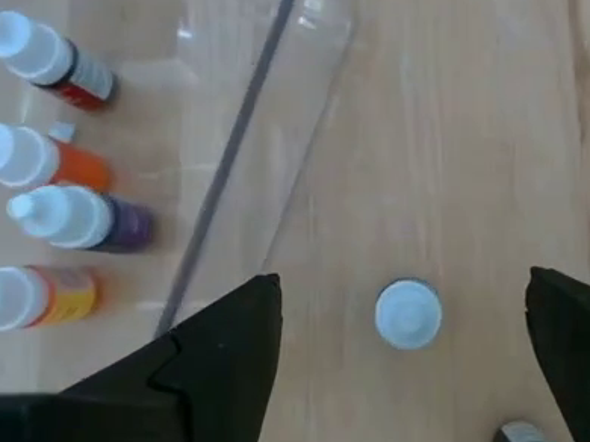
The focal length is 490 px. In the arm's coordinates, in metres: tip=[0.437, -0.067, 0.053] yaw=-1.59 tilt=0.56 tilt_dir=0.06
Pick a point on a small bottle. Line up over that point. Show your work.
Small bottle: at (40, 55)
Spot straight below the gripper: (397, 285)
Error right in the image ~ -0.104 m
Error up in the image ~ 0.067 m
Image right, in the arm's axes = (cos(yaw), sin(yaw)) = (cos(-1.59), sin(-1.59)) = (-0.019, -1.000)
Image up, in the arm's axes = (-sin(yaw), cos(yaw)) = (1.000, -0.019)
Move = error right * image right + error up * image up = -0.104 * (-0.019, -1.000) + 0.067 * (1.000, -0.019) = (0.069, 0.103) m
Target = tip + move = (0.437, -0.067) + (0.069, 0.103) = (0.506, 0.036) m
Length of the move = sqrt(0.069**2 + 0.103**2) = 0.124 m
Lined up already (within 0.02 m)? 0.124 >= 0.02, so no
